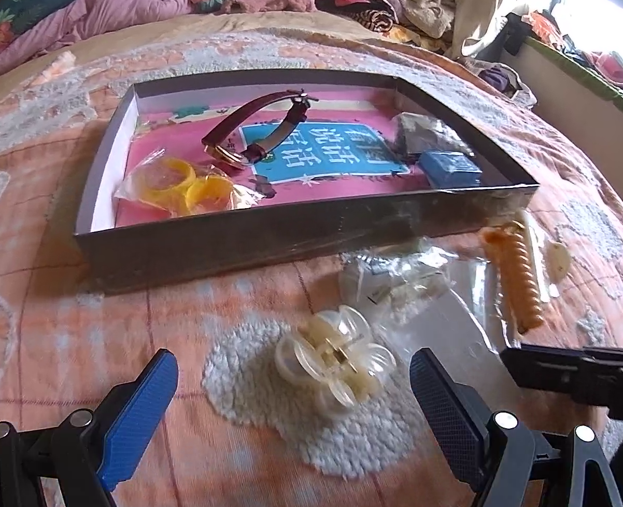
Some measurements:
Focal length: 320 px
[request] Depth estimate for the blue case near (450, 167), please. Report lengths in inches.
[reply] around 8.2 inches
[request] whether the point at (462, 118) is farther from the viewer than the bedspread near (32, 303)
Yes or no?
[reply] yes
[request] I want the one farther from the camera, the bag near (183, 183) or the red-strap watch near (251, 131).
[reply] the red-strap watch
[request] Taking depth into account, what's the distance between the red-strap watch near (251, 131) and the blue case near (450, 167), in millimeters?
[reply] around 158 millimeters
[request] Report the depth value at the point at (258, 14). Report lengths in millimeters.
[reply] around 994 millimeters
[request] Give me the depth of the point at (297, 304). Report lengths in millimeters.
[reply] around 150 millimeters
